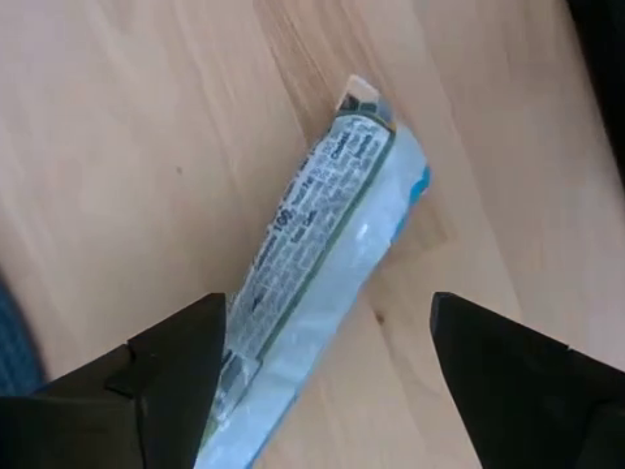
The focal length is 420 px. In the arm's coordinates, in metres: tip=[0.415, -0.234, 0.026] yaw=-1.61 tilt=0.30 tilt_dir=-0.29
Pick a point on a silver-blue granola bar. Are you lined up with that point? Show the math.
Silver-blue granola bar: at (320, 248)
Where the gripper would land: (311, 305)
Offset right in the picture ~ 0.002 m
Offset up in the picture ~ 0.015 m
Picture right, in the arm's axes = (cos(yaw), sin(yaw)) = (cos(-1.61), sin(-1.61)) = (-0.039, -0.999)
Picture up, in the arm's axes = (-sin(yaw), cos(yaw)) = (0.999, -0.039)
Move = offset right * picture right + offset up * picture up = 0.002 * (-0.039, -0.999) + 0.015 * (0.999, -0.039) = (0.015, -0.003) m
New position = tip + move = (0.415, -0.234) + (0.015, -0.003) = (0.430, -0.237) m
Distance to move = sqrt(0.015**2 + (-0.003)**2) = 0.015 m
Lined up (within 0.02 m)? 0.015 < 0.02, so yes
